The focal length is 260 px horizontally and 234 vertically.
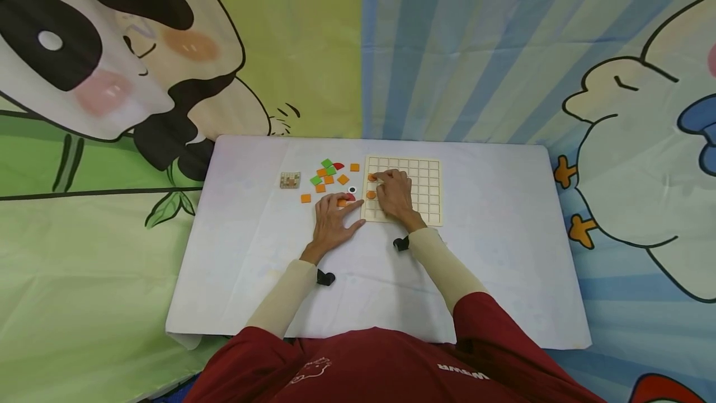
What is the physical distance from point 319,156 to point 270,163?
14.4cm

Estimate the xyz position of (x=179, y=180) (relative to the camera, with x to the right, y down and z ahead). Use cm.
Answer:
(-46.5, -6.3, 67.3)

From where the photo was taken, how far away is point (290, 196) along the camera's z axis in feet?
2.390

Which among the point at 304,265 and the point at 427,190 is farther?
the point at 427,190

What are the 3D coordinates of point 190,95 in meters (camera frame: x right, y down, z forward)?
(-0.410, -0.285, 0.629)

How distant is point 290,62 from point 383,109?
240 mm

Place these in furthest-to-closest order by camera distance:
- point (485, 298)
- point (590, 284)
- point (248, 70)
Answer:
point (590, 284) > point (248, 70) > point (485, 298)

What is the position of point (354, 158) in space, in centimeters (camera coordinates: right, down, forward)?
(-1.8, -14.0, 76.7)

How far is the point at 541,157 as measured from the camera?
2.521 ft

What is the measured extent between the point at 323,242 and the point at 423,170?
1.192ft

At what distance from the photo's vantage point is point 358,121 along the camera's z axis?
2.304 feet

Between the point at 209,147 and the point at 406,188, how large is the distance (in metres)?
0.576

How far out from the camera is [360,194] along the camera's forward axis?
28.77 inches

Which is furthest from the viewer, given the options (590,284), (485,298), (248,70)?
(590,284)

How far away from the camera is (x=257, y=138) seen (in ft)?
2.592

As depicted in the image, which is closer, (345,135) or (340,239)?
(340,239)

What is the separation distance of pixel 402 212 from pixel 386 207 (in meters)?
0.049

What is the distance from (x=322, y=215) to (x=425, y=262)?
0.280 meters

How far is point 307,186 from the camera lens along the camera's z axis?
73.7 cm

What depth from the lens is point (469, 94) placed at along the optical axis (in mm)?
601

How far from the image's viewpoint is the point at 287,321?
484 millimetres

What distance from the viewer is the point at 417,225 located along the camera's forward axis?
58.4cm
